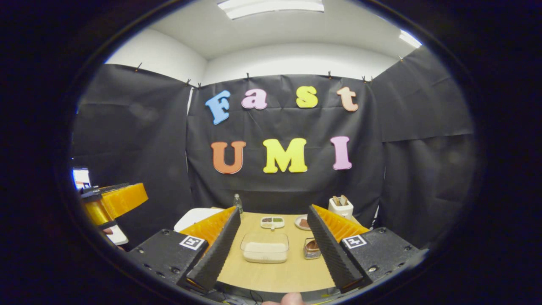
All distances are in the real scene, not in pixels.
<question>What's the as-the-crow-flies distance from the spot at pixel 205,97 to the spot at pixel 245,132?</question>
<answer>roughly 60.1 centimeters</answer>
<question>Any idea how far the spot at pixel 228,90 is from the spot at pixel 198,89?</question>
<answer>roughly 32.5 centimeters</answer>
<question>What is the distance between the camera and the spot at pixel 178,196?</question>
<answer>roughly 97.7 centimeters</answer>
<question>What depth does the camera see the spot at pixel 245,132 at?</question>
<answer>roughly 117.2 centimeters</answer>
